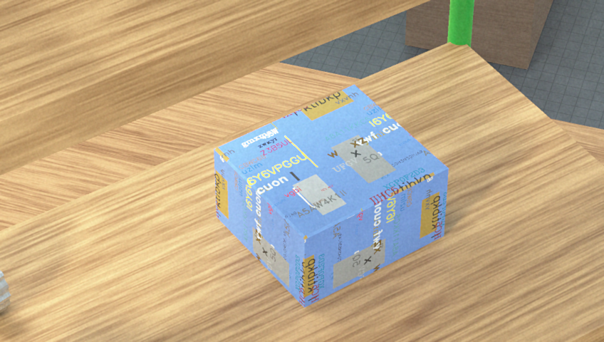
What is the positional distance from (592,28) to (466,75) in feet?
6.276

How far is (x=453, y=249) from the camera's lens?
0.725m

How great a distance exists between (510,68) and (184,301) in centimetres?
194.4

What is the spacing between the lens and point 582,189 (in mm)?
749

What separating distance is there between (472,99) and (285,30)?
288 mm

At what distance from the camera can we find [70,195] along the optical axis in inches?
41.92

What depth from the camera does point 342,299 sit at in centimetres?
70.6

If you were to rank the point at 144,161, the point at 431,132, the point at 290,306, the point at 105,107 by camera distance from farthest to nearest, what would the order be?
1. the point at 144,161
2. the point at 431,132
3. the point at 290,306
4. the point at 105,107

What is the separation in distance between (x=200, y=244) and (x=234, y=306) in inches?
1.37

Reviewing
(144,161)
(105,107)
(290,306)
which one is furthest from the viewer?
(144,161)

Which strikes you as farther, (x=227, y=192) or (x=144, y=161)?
(x=144, y=161)

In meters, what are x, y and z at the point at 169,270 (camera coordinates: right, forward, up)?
(-0.049, 0.717, -0.037)

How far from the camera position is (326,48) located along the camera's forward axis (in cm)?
264.4

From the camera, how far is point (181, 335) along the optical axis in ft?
2.272

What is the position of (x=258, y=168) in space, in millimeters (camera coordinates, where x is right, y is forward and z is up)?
(-16, 704, 1)

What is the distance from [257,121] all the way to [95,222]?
1.253ft

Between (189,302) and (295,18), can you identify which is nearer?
(295,18)

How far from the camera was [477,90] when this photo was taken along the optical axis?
79.3 centimetres

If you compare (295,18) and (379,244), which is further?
(379,244)

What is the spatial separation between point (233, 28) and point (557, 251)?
0.261 meters

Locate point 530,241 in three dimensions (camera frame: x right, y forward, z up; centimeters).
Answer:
(8.7, 72.8, -2.7)

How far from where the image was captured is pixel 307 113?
0.727 m

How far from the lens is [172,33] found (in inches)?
19.62
